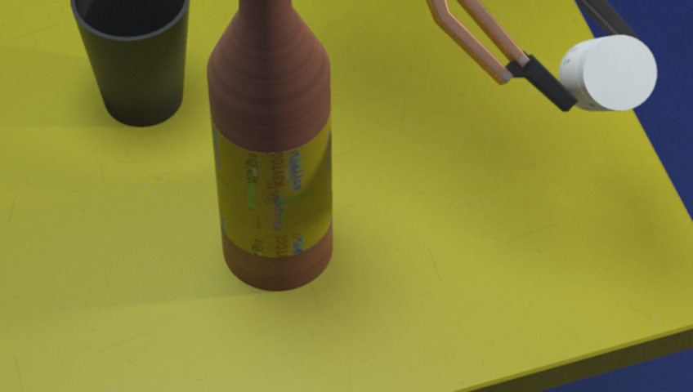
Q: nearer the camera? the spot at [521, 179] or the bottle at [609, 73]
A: The bottle at [609, 73].
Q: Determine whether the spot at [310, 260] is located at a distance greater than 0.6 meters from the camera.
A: Yes.
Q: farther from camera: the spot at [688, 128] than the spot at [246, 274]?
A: Yes.
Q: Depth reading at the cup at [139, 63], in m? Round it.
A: 1.4 meters.
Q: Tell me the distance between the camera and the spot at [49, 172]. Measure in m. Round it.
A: 1.4 meters.
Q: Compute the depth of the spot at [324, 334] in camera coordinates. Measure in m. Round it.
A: 1.3 meters.
